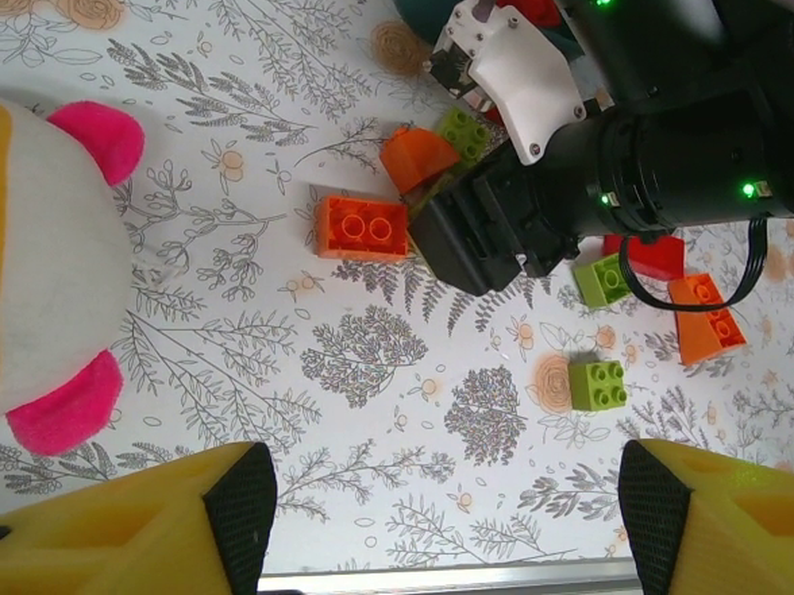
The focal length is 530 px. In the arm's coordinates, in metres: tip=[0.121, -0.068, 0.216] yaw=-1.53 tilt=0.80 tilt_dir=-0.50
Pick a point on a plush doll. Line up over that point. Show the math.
Plush doll: pixel (42, 284)
Going straight down, the gripper lands at: (257, 413)
Error right in the picture ≈ -0.087 m
Error up in the picture ≈ 0.049 m
Picture right, in the arm's axes = (cos(yaw), sin(yaw)) = (cos(-1.53), sin(-1.53)) = (0.041, -0.999)
Picture up, in the arm's axes = (-sin(yaw), cos(yaw)) = (0.999, 0.041)
Move = error right × picture right + error up × picture up = -0.087 × (0.041, -0.999) + 0.049 × (0.999, 0.041) = (0.045, 0.089) m
Target = tip + move = (0.121, -0.068) + (0.045, 0.089) = (0.166, 0.021) m
Length of the move = √(0.045² + 0.089²) = 0.100 m
Lined up before the move (within 0.02 m)? 0.100 ≥ 0.02, so no
